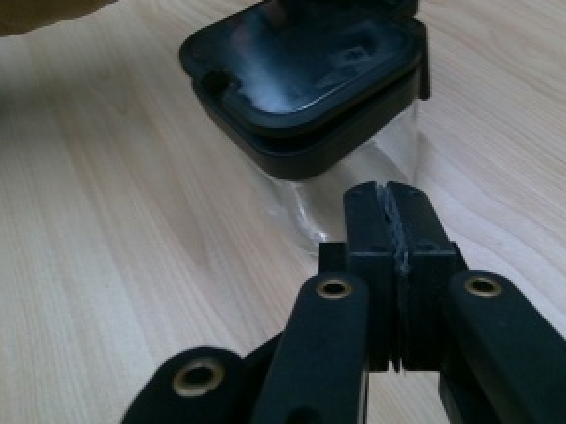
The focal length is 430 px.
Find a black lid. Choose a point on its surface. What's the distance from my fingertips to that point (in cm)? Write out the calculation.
Where the fingertips would meet: at (378, 212), depth ≈ 11.2 cm
Black lid: at (306, 68), depth ≈ 15.3 cm
Forward = object depth − fingertip depth = 15.3 − 11.2 = 4.1 cm
Right of the fingertips ≈ -2.2 cm
Down from the fingertips ≈ -4.9 cm
Straight-line distance = √(forward² + right² + down²) = √(4.1² + (-2.2)² + (-4.9)²) = 6.8 cm
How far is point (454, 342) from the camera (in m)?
0.070
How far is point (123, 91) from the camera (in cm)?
30.6
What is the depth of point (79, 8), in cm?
24.6
